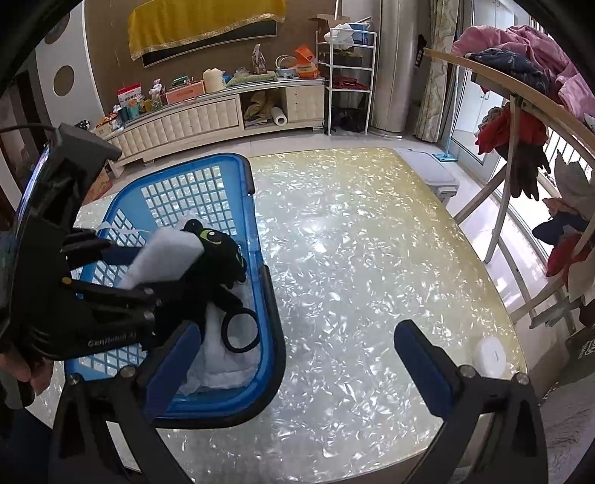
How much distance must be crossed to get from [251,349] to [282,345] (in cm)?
12.2

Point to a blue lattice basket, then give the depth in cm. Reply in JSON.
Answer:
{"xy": [254, 232], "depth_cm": 16.9}

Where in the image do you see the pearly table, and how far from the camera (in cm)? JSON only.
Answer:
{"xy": [371, 243], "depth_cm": 33.0}

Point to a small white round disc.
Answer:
(490, 355)

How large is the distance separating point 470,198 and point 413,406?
1430mm

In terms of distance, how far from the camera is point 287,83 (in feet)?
4.192

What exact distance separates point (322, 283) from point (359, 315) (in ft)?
0.205

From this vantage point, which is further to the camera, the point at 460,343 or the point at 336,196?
the point at 336,196

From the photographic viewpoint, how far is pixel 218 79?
3.822 ft

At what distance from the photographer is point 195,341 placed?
0.097 metres

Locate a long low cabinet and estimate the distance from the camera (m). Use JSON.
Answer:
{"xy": [201, 115], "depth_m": 1.322}

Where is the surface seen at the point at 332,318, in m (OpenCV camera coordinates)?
(0.041, 0.089, 0.259)

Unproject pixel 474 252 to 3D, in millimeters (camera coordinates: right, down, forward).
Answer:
(300, 13, 307)

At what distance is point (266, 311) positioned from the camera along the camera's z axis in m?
0.128

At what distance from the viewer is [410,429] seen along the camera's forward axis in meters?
0.162

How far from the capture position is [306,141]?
1.490m

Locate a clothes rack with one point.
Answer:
(514,133)

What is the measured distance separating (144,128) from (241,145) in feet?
2.495

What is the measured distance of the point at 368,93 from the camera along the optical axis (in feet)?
4.519

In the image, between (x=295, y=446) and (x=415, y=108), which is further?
(x=415, y=108)

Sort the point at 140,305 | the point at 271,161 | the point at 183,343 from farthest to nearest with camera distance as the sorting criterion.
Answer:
the point at 271,161 > the point at 140,305 > the point at 183,343

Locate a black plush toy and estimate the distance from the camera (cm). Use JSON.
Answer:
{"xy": [216, 247], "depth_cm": 21.5}

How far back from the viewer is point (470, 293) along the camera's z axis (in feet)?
0.860
